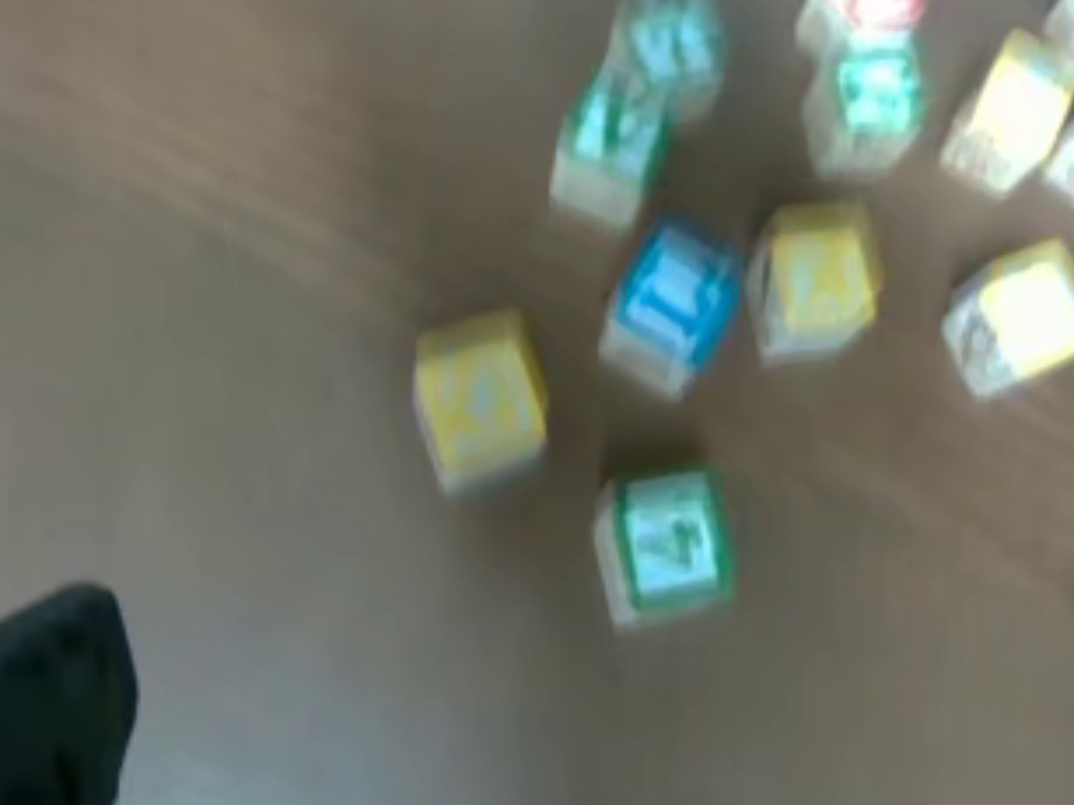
Jaw opening for the green-lettered cube near (655, 530)? Use centimetres. Format: JSON

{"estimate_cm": 3.6}

ok so the yellow-topped cube near (1023, 313) and the green-lettered cube near (655, 530), which one is further away from the camera in this shot
Format: JSON

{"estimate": "yellow-topped cube"}

Tell me the distance from the camera to the yellow cube near (477, 383). Use centimetres. Format: JSON

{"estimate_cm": 31.9}

